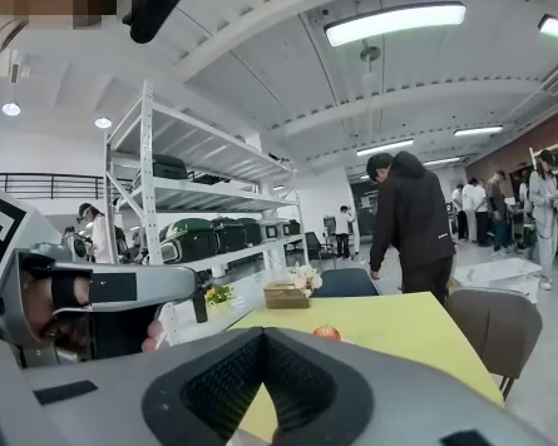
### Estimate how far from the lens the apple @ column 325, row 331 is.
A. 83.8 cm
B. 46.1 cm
B. 46.1 cm

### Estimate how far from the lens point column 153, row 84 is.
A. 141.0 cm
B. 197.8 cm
A. 141.0 cm

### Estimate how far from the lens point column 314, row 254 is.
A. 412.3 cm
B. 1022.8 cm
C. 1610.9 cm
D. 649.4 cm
A. 412.3 cm

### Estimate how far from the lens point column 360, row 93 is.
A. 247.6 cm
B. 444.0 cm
A. 247.6 cm

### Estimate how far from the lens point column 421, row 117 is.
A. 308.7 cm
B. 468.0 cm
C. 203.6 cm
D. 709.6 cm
A. 308.7 cm

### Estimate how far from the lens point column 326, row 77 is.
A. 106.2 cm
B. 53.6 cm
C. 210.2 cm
C. 210.2 cm

